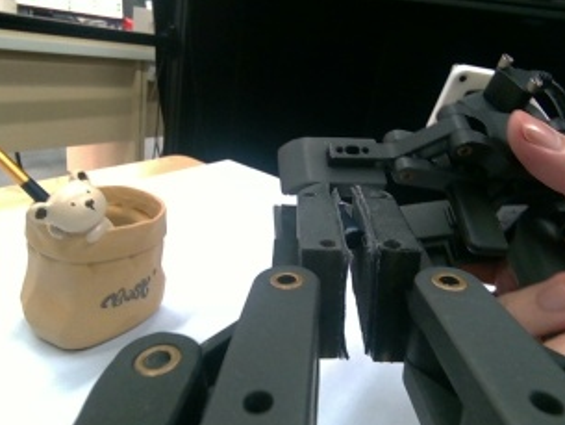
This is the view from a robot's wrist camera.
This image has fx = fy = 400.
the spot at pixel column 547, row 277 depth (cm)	15.3
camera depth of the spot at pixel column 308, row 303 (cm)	6.9
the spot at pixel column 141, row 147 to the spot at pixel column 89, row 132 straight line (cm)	23.7
